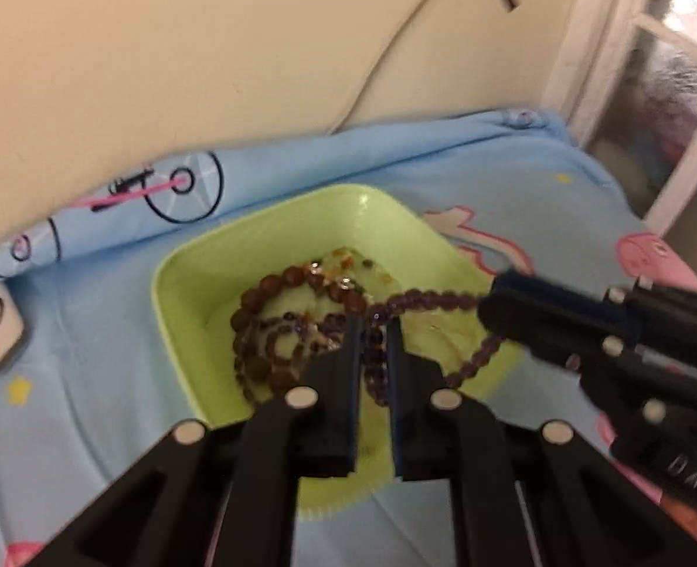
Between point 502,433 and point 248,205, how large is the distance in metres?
0.280

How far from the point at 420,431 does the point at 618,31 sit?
621 millimetres

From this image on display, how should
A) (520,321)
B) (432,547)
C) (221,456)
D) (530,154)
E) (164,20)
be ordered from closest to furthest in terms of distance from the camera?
(221,456) → (520,321) → (432,547) → (164,20) → (530,154)

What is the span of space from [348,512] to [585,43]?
24.84 inches

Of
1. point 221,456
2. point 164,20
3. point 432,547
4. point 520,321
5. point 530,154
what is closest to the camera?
point 221,456

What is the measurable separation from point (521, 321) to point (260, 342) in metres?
0.161

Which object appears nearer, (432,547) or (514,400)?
(432,547)

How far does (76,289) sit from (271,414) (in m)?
0.257

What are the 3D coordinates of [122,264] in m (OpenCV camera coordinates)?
(-0.183, -0.011, 0.253)

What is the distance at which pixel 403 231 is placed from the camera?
250 mm

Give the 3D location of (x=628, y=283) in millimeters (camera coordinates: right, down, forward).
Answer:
(281, 8, 287)

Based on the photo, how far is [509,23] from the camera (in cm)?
32.9

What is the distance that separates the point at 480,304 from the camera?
121 millimetres

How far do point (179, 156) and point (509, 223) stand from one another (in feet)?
1.016

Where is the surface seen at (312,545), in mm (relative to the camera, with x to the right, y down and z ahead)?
(-22, 143, 158)

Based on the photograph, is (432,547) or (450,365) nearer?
(432,547)

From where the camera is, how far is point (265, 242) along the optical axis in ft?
0.791

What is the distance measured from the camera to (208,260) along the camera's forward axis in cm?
22.1

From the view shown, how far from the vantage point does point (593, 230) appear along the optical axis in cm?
33.4

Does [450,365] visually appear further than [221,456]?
Yes

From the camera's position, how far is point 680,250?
14.95 inches

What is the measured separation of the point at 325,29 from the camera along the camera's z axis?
253 mm

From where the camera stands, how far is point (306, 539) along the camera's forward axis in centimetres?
16.0
